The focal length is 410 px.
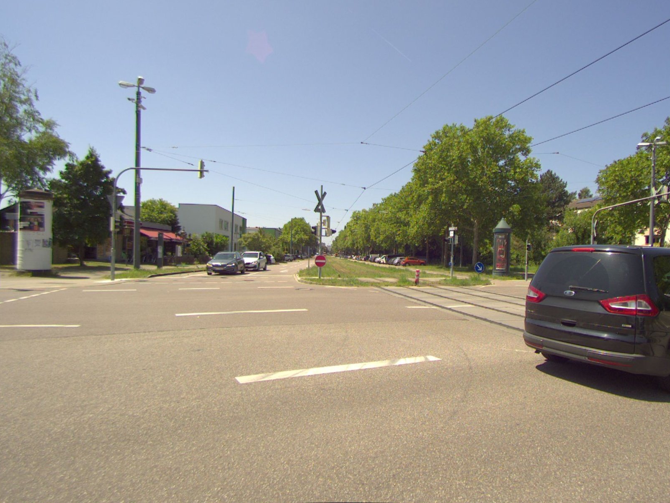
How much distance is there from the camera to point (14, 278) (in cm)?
1741

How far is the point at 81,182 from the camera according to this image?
3000 centimetres

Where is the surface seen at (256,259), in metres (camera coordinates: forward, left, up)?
(32.94, 6.18, -0.62)

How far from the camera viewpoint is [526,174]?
39928 millimetres

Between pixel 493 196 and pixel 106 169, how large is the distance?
36668 millimetres

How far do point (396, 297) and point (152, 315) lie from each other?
7.46m

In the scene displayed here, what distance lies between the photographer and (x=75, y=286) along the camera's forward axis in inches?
580

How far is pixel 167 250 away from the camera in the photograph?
49.3 metres

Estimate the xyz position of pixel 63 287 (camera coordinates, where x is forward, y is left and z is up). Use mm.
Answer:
(14067, 8993, -1166)

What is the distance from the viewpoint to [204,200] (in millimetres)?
72953

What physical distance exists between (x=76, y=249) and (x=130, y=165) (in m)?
22.7

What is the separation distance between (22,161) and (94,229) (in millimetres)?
5713

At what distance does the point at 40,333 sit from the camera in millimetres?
6823

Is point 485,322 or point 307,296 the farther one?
point 307,296

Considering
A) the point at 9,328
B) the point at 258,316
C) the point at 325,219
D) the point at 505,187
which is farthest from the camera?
the point at 505,187

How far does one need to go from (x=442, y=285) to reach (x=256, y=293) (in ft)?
31.6

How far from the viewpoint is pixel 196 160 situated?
21.5 metres

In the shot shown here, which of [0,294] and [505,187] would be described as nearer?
[0,294]

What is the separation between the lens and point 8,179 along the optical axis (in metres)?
24.9

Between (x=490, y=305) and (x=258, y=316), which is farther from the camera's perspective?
(x=490, y=305)

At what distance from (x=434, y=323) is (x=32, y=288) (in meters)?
12.9

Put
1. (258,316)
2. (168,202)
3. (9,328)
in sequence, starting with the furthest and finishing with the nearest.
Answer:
1. (168,202)
2. (258,316)
3. (9,328)

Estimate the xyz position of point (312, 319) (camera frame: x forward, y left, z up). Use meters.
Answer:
(8.82, 0.48, -1.40)
